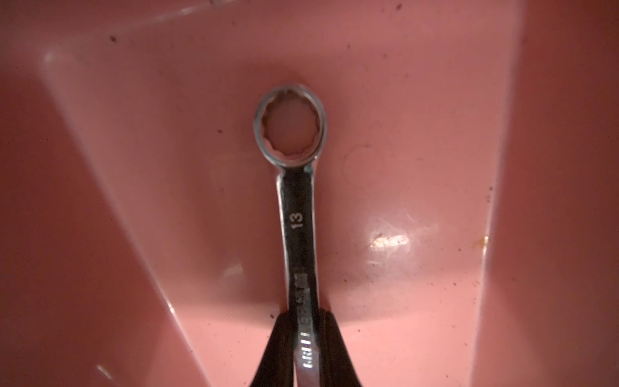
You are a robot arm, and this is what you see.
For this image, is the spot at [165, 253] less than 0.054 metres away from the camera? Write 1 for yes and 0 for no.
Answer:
0
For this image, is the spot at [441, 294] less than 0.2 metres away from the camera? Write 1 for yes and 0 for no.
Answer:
1
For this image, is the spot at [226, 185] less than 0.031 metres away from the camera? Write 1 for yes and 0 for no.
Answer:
0
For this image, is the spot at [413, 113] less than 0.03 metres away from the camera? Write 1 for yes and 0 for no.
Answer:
0
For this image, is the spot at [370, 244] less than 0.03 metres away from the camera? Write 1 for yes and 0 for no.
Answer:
0
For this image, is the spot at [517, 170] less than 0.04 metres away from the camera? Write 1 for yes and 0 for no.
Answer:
0
